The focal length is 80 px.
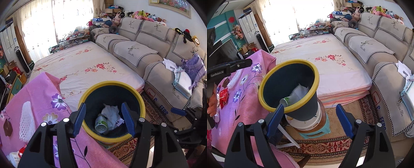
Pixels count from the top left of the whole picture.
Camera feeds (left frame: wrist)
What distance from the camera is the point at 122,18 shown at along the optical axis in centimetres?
149.2

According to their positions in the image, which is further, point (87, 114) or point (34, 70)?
point (34, 70)

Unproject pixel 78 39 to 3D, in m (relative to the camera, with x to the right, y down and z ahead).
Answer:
(-0.715, -1.342, 1.985)

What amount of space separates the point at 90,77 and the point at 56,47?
5.779 ft

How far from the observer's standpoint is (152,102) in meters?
0.96

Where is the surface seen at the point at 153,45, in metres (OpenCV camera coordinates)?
(0.892, -0.695, 1.070)

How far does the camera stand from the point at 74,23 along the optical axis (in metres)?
1.83

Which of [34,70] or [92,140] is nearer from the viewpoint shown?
[92,140]

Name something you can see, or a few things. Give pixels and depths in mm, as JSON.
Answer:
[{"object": "green-labelled can", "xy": [101, 124], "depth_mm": 318}, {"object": "bin", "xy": [141, 102], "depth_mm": 258}, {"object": "pink flowered cloth", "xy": [42, 90], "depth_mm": 241}, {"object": "crumpled white foam sheet", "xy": [111, 116], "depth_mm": 397}]

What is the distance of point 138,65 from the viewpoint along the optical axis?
3.068ft

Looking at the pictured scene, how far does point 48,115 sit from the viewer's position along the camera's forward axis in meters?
0.19

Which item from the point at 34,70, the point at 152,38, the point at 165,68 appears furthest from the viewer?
the point at 34,70

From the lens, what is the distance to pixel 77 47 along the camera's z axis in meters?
1.86

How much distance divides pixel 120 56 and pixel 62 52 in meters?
1.47

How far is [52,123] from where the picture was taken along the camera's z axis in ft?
0.57

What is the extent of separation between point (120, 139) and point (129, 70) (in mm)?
1062

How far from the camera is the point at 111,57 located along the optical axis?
4.560 ft

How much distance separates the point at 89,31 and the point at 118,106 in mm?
2549
